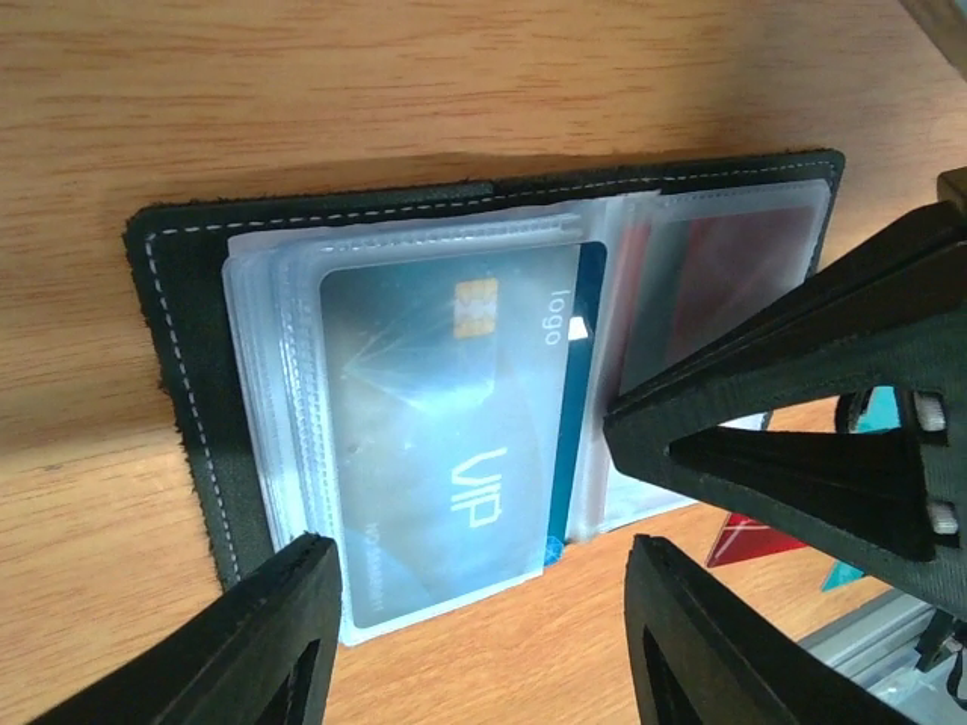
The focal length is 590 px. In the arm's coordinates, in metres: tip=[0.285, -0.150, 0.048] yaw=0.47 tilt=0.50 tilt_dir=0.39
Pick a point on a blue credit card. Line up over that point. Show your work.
Blue credit card: at (447, 373)
Spot straight below the gripper: (416, 468)
Gap right in the picture ≈ 0.007 m
Gap up in the picture ≈ 0.020 m
Picture right, in the arm's axes = (cos(yaw), sin(yaw)) = (cos(0.47), sin(0.47)) = (0.892, 0.453)
Picture up, in the arm's axes = (-sin(yaw), cos(yaw)) = (-0.453, 0.892)
Move = gap right × picture right + gap up × picture up = 0.007 × (0.892, 0.453) + 0.020 × (-0.453, 0.892) = (-0.003, 0.021) m
Goal = tip + move = (0.285, -0.150) + (-0.003, 0.021) = (0.282, -0.129) m
Distance to move = √((-0.003)² + 0.021²) = 0.021 m
Lined up before the move (within 0.02 m)? 0.021 ≥ 0.02, so no
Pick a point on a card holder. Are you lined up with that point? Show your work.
Card holder: at (469, 245)
Spot straight below the gripper: (416, 468)
Gap right in the picture ≈ 0.011 m
Gap up in the picture ≈ 0.044 m
Picture right, in the arm's axes = (cos(yaw), sin(yaw)) = (cos(0.47), sin(0.47)) = (0.892, 0.453)
Picture up, in the arm's axes = (-sin(yaw), cos(yaw)) = (-0.453, 0.892)
Move = gap right × picture right + gap up × picture up = 0.011 × (0.892, 0.453) + 0.044 × (-0.453, 0.892) = (-0.010, 0.044) m
Goal = tip + move = (0.285, -0.150) + (-0.010, 0.044) = (0.275, -0.106) m
Distance to move = √((-0.010)² + 0.044²) = 0.045 m
Lined up (within 0.02 m)? 0.045 ≥ 0.02, so no
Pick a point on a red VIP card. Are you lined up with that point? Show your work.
Red VIP card: at (744, 539)
Spot straight below the gripper: (416, 468)
Gap right in the picture ≈ 0.130 m
Gap up in the picture ≈ -0.088 m
Picture right, in the arm's axes = (cos(yaw), sin(yaw)) = (cos(0.47), sin(0.47)) = (0.892, 0.453)
Picture up, in the arm's axes = (-sin(yaw), cos(yaw)) = (-0.453, 0.892)
Move = gap right × picture right + gap up × picture up = 0.130 × (0.892, 0.453) + (-0.088) × (-0.453, 0.892) = (0.156, -0.020) m
Goal = tip + move = (0.285, -0.150) + (0.156, -0.020) = (0.441, -0.170) m
Distance to move = √(0.156² + (-0.020)²) = 0.157 m
Lined up (within 0.02 m)? 0.157 ≥ 0.02, so no
